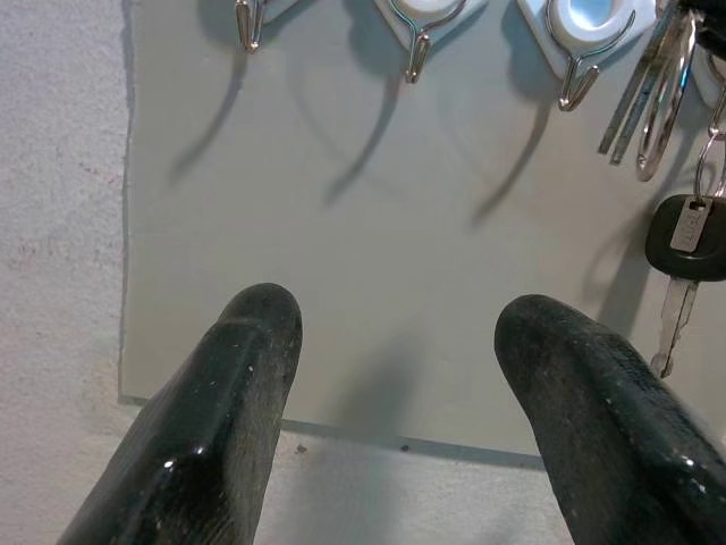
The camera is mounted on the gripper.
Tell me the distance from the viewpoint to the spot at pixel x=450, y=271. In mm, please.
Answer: 206 millimeters
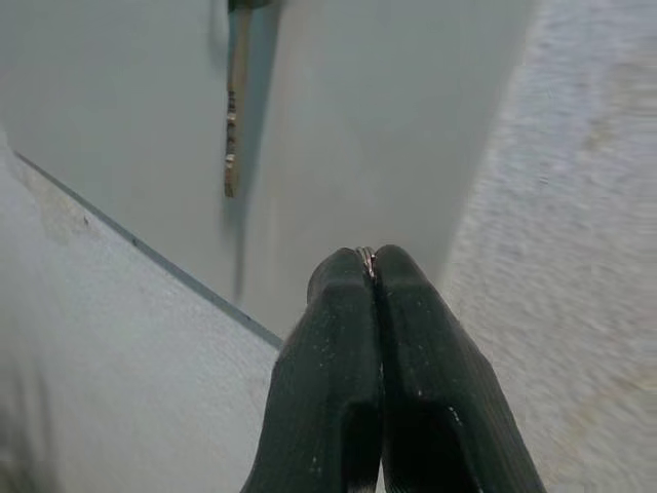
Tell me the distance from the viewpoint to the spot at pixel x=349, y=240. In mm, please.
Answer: 118 millimeters
